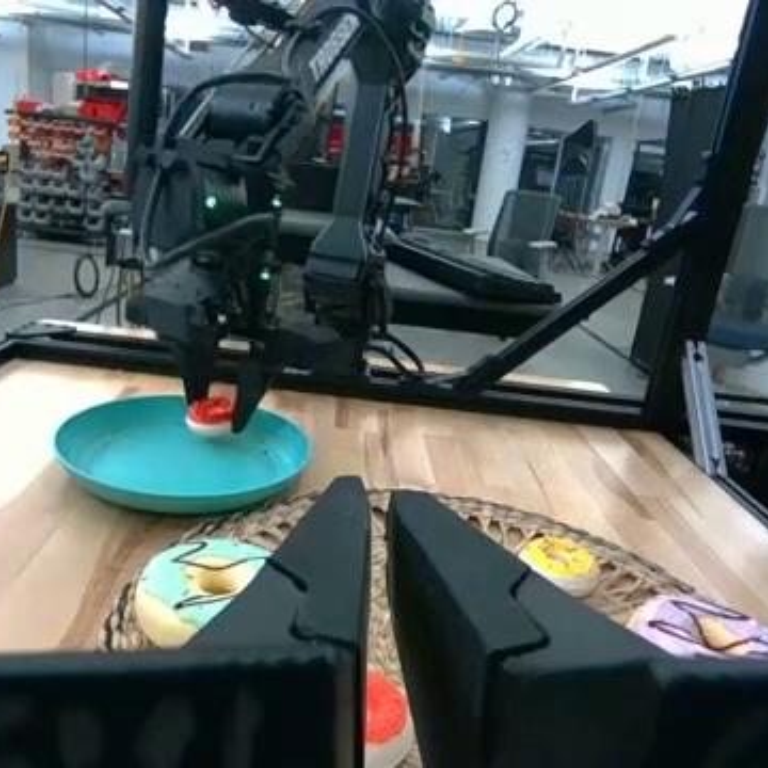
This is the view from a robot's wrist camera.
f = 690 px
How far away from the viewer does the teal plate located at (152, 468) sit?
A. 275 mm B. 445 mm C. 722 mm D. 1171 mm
B. 445 mm
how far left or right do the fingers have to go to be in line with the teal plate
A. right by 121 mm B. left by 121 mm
B. left by 121 mm
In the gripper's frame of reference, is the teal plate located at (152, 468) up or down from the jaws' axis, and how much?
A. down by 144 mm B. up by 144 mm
A. down by 144 mm
